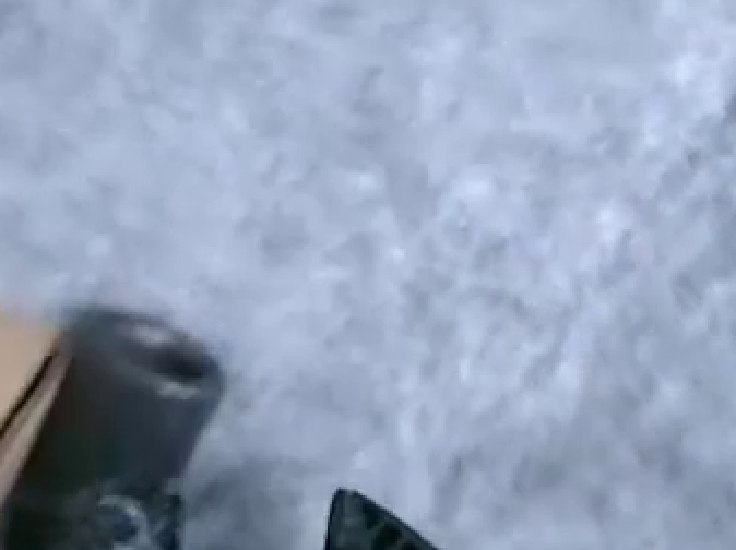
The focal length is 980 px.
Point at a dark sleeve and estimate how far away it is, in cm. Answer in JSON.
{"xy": [121, 404], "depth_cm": 12.2}
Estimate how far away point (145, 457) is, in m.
0.12
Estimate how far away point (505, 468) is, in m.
0.13
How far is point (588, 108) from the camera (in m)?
0.11
